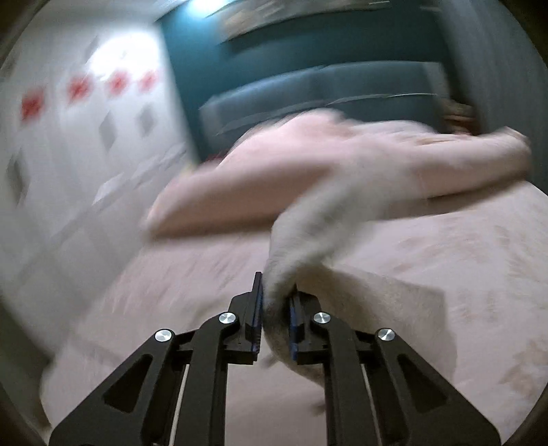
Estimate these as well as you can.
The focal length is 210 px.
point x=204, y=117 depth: 149 centimetres
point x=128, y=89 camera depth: 108 centimetres
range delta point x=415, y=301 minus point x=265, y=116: -114 centimetres
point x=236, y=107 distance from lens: 140 centimetres
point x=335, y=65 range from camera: 111 centimetres
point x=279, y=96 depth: 130 centimetres
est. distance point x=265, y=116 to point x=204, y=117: 51 centimetres
